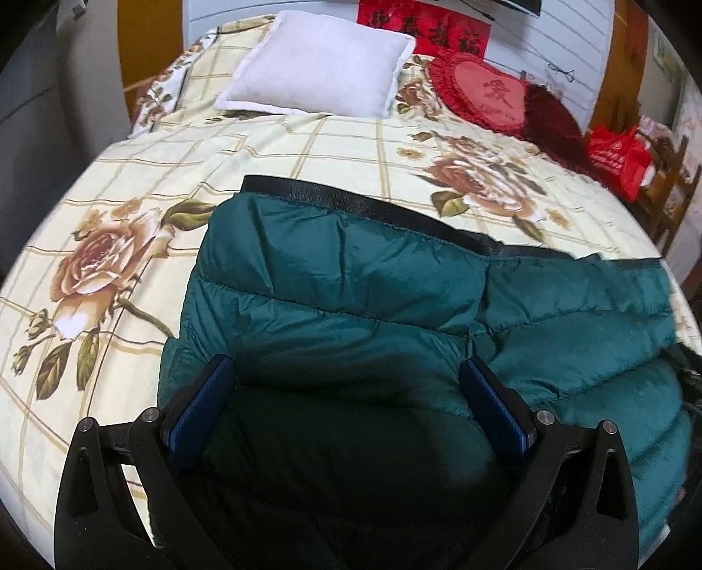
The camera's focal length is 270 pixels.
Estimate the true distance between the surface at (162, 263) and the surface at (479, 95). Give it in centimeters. 93.2 centimeters.
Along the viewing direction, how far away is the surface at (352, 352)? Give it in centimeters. 11.4 centimeters.
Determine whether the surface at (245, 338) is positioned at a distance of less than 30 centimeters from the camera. Yep.
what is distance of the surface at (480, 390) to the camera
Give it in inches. 3.5 inches.
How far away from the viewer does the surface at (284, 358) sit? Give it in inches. 4.4 inches.
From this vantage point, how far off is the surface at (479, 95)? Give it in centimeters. 62.1 centimeters.
